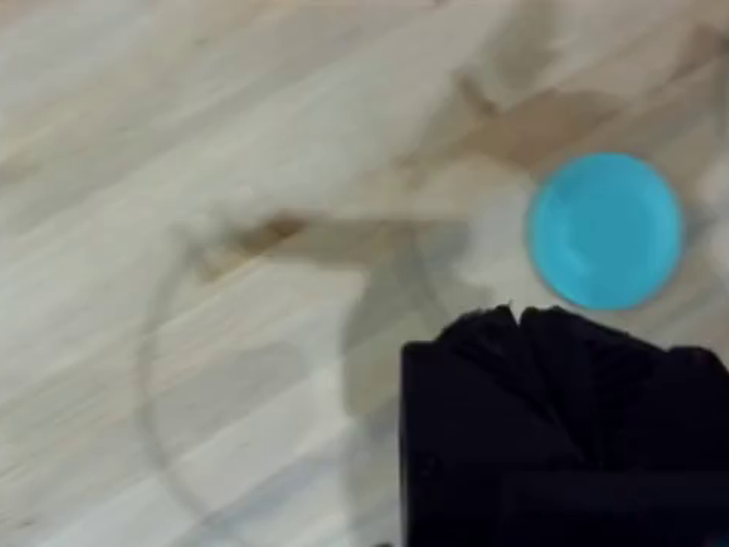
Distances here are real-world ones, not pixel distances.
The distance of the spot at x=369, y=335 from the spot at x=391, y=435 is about 7 cm.
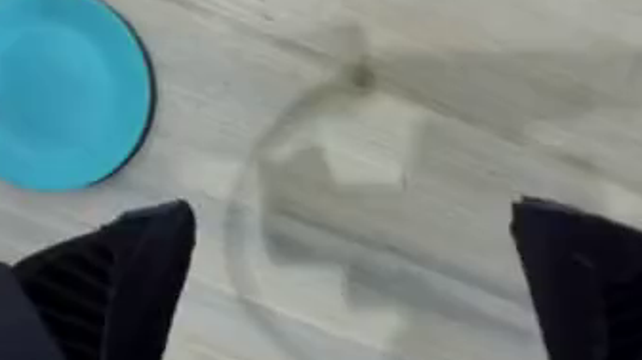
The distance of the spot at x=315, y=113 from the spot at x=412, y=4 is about 8 cm.
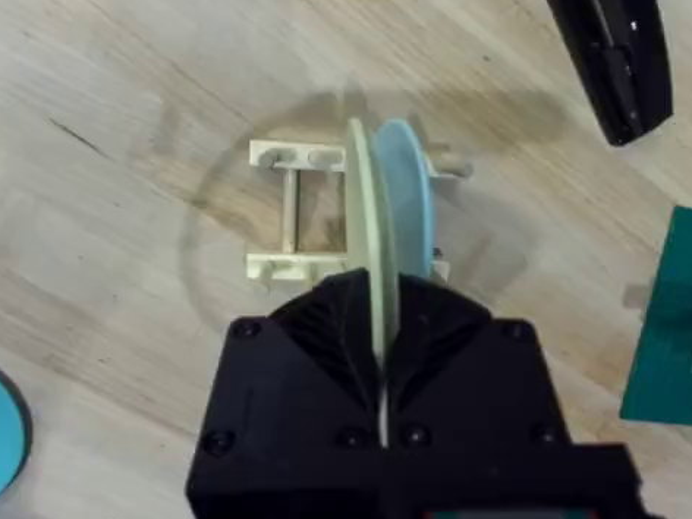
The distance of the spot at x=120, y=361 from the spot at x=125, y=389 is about 2 cm.
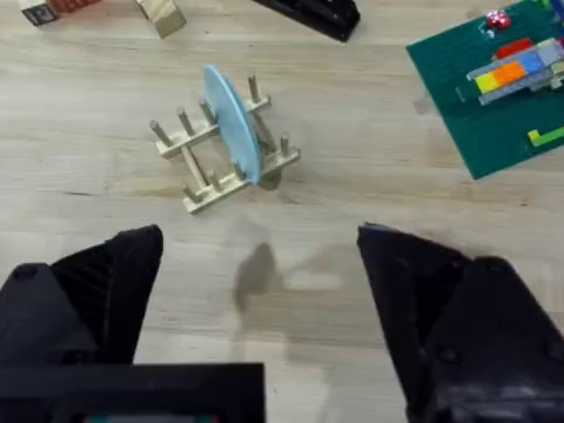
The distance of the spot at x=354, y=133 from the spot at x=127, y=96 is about 25 cm.
